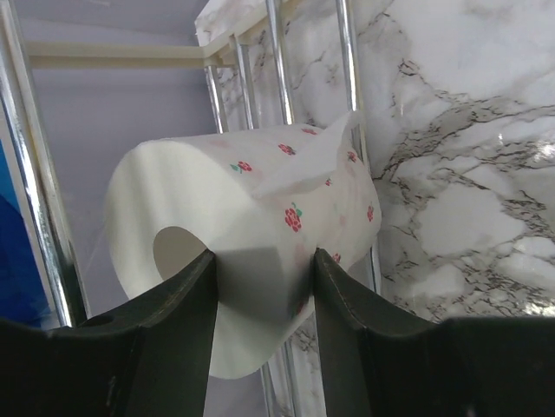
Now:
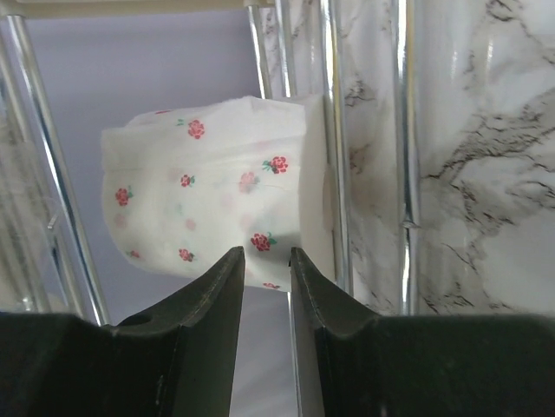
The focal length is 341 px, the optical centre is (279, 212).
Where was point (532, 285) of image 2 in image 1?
[453, 235]
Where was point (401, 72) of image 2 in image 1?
[352, 106]
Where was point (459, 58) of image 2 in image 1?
[385, 98]
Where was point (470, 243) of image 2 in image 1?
[409, 219]
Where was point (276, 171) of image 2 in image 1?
hidden
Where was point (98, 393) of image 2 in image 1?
on the gripper
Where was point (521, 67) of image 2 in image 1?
[424, 101]
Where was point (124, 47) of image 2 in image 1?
[84, 98]
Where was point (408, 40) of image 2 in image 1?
[355, 86]
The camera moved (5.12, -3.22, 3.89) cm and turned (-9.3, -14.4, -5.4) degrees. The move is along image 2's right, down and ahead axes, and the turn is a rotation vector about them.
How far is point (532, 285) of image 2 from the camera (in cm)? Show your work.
In image 1: (453, 235)
Lens distortion: small
With the camera's turn undone = (453, 235) rotated by (9.3, 14.4, 5.4) degrees = (578, 202)
Parallax in y = 202 - 285 = -83 px
Pixels from centre = 202 - 212 = -10 px
Depth = (focal length · move down - pixels from centre · move ahead) / parallax = (341 · (-3.22) - (-10) · 3.89) / (-83) = (-1098.02 - (-38.9)) / (-83) = -1059.12 / (-83) = 12.8 cm
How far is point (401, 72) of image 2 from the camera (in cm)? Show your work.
In image 1: (352, 106)
Lens distortion: small
With the camera's turn undone = (352, 106) rotated by (9.3, 14.4, 5.4) degrees = (473, 40)
Parallax in x = 473 - 401 = 72 px
Pixels from centre = 473 - 279 = 194 px
Depth = (focal length · move right - pixels from centre · move ahead) / parallax = (341 · 5.12 - 194 · 3.89) / 72 = (1745.92 - 754.66) / 72 = 991.26 / 72 = 13.8 cm
